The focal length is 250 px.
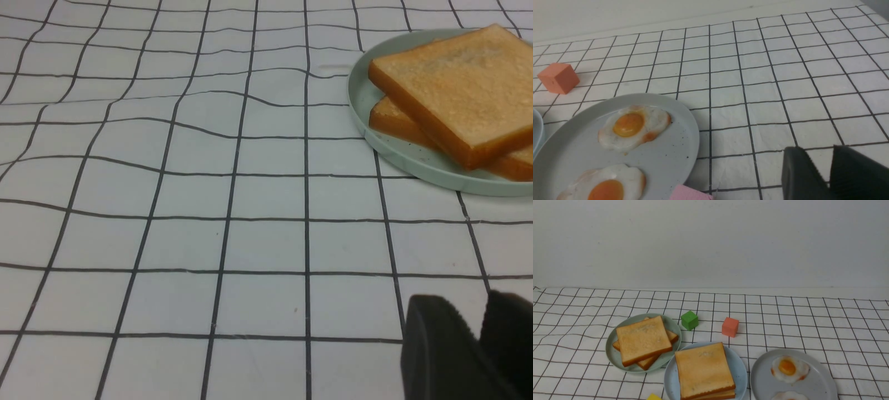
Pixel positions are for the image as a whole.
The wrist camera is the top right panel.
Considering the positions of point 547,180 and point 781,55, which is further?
point 781,55

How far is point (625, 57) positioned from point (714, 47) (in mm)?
162

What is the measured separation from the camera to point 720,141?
11.55 inches

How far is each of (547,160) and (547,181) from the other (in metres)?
0.03

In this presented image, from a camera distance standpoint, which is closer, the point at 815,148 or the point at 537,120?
the point at 815,148

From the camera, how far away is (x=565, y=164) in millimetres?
294

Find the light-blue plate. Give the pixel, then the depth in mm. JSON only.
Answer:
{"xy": [537, 130], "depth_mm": 333}

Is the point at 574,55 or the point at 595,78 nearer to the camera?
the point at 595,78

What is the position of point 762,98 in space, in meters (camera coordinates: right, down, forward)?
(0.062, -0.008, 0.338)

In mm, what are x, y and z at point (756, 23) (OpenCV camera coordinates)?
(79, -159, 499)

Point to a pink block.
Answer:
(689, 195)

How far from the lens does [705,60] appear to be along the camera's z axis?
16.67 inches

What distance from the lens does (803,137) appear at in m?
0.28

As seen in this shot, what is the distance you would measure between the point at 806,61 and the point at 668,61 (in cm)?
22.6

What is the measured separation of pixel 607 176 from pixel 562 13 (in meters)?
0.43

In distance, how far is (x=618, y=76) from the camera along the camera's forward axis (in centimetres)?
42.2

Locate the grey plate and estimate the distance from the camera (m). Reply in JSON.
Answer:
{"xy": [677, 155], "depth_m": 0.284}

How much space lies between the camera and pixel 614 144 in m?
0.30

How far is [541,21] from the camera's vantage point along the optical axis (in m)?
0.53

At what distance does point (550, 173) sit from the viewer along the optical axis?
0.924 ft
